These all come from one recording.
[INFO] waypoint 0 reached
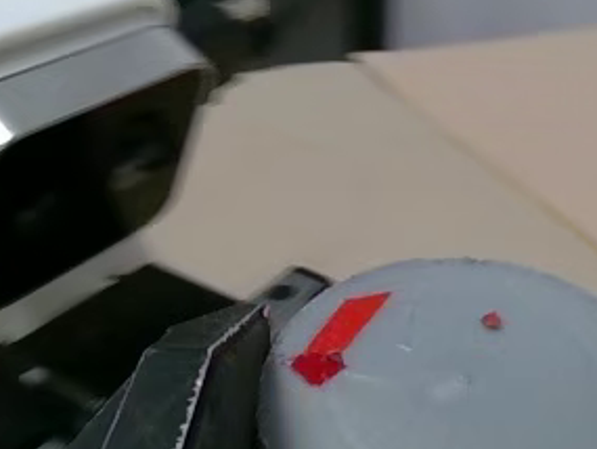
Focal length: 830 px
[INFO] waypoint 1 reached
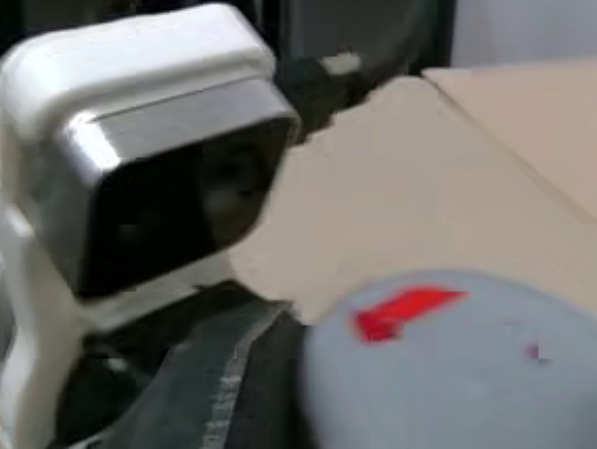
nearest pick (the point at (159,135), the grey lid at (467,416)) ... The grey lid at (467,416).
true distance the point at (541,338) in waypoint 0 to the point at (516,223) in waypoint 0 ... 14 inches.
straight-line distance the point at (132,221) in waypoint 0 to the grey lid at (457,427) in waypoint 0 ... 3 inches.
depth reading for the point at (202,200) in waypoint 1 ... 6 inches.
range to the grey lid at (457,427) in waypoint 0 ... 3 inches.
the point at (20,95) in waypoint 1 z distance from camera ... 5 inches.
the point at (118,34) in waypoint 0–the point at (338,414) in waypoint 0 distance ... 3 inches.
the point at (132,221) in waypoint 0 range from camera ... 6 inches.
